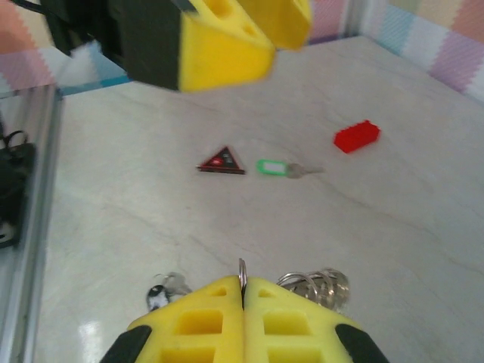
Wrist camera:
<question>Discarding the one that sits higher in the picture, which of the black key seen at column 157, row 293 or the light green key seen at column 274, row 167 is kept? Format: JSON</question>
<answer>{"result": "the black key"}</answer>
<question>Rotate the picture 90 degrees clockwise. Does the small red brick seen at column 356, row 136 end up below or above the black key seen at column 157, row 293? Format: JSON</question>
<answer>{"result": "below"}</answer>
<question>If this photo were flipped top-to-bottom, would the red-and-black triangle appear to the left or right of the small red brick seen at column 356, row 136? Format: JSON</question>
<answer>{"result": "left"}</answer>
<question>If the frame were rotated by two half-turns, where would the black key seen at column 157, row 293 sit relative to the light green key seen at column 274, row 167, left or right? Format: JSON</question>
<answer>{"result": "left"}</answer>
